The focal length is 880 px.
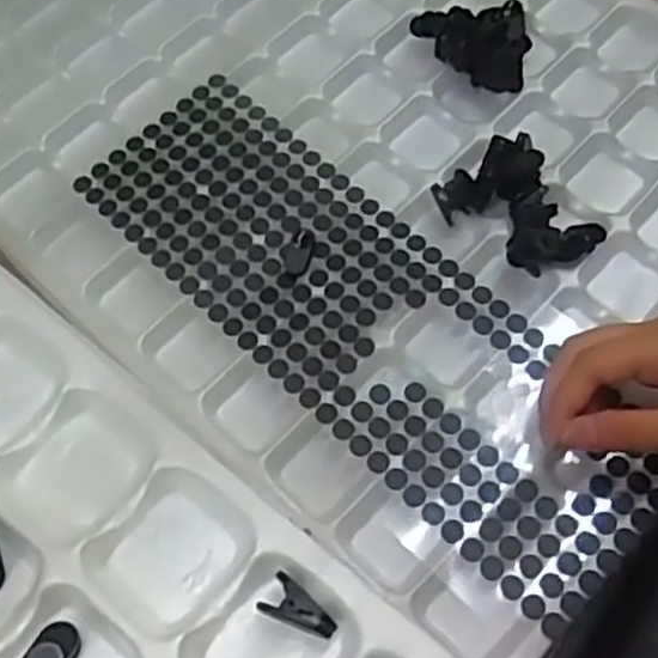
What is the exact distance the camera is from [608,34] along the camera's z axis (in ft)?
1.615

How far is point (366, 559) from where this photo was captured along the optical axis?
1.257ft

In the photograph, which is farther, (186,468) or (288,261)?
(288,261)

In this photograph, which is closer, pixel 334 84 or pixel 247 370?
pixel 247 370

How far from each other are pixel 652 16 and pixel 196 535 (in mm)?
393

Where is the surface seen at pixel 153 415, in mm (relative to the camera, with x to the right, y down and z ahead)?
(-56, 28, 286)

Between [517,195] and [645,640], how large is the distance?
0.298 m

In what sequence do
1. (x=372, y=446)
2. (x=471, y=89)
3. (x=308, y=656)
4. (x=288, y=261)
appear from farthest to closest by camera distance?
(x=471, y=89)
(x=288, y=261)
(x=372, y=446)
(x=308, y=656)

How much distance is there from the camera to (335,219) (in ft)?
1.464

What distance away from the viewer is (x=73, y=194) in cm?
46.6

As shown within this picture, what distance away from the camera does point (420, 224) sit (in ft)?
1.466

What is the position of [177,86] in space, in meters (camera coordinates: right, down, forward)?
(-0.086, -0.138, 0.500)

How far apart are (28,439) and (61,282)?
0.563 feet

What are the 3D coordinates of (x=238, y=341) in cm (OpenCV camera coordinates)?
(-4.3, 0.6, 42.3)

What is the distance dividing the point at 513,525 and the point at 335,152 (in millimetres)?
215

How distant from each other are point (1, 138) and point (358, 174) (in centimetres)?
20.0

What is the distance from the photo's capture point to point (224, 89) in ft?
1.590

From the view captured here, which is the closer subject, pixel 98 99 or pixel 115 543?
pixel 115 543

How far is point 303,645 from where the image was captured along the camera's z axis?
10.21 inches

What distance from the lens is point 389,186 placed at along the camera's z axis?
460 millimetres

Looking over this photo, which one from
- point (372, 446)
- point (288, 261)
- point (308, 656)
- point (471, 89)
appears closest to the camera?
point (308, 656)

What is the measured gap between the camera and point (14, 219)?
46.2 cm
